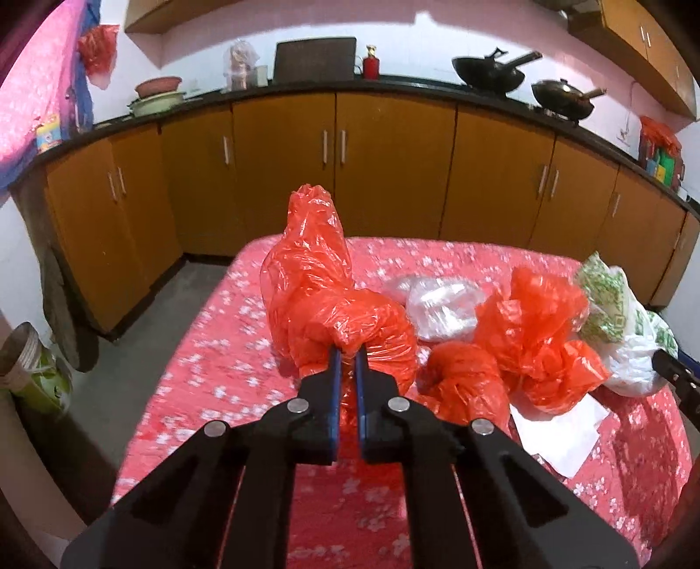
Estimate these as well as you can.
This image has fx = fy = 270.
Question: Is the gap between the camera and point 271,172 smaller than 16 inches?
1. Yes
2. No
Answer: 2

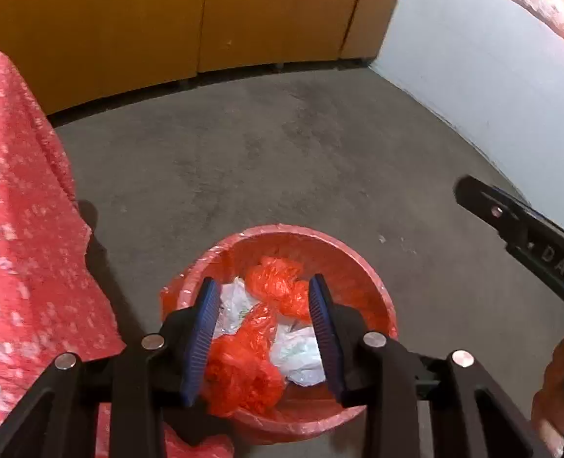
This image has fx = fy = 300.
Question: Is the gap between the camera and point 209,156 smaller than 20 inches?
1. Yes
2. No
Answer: 2

